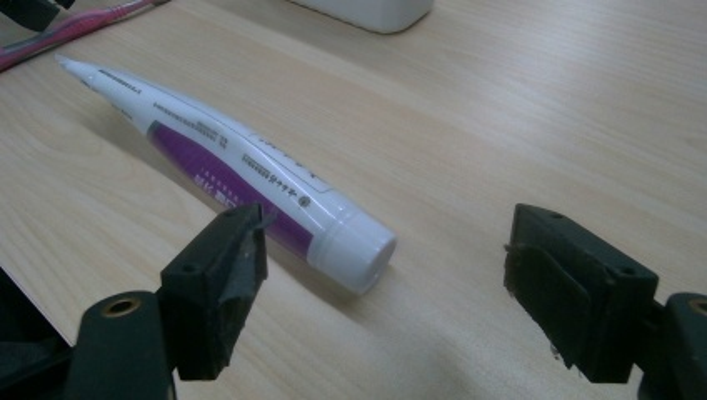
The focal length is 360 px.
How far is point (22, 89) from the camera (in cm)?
22.9
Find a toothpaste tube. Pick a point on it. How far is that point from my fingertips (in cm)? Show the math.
Where the fingertips would meet: pixel (381, 227), depth: about 11.2 cm
Toothpaste tube: pixel (224, 165), depth: about 15.6 cm
Ahead = object depth - fingertip depth = 15.6 - 11.2 = 4.4 cm
Right of the fingertips: about -6.4 cm
Down from the fingertips: about -2.4 cm
Total distance = sqrt(ahead^2 + right^2 + down^2) = sqrt(4.4^2 + (-6.4)^2 + (-2.4)^2) = 8.1 cm
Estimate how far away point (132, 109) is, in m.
0.172
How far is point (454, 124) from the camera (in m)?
0.206
